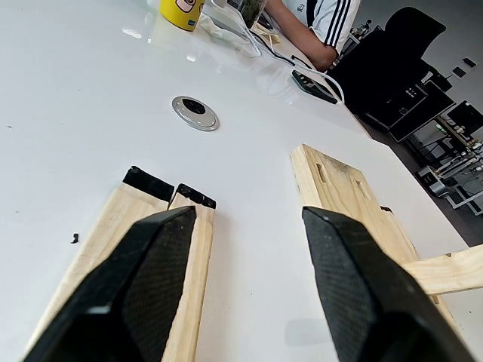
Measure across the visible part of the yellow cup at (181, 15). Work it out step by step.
Real size ≈ 6.5 cm
Opposite edges: (163, 15), (199, 15)
Apparent size = 199 − 163 = 36 px
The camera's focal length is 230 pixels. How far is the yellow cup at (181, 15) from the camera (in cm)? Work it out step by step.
Depth = focal length × real size ÷ apparent size = 230 × 6.5 ÷ 36 = 41.5 cm
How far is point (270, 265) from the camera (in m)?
0.20
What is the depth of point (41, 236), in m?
0.13
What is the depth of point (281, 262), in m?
0.21
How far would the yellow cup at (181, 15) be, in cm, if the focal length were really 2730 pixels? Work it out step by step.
Depth = focal length × real size ÷ apparent size = 2730 × 6.5 ÷ 36 = 492.9 cm
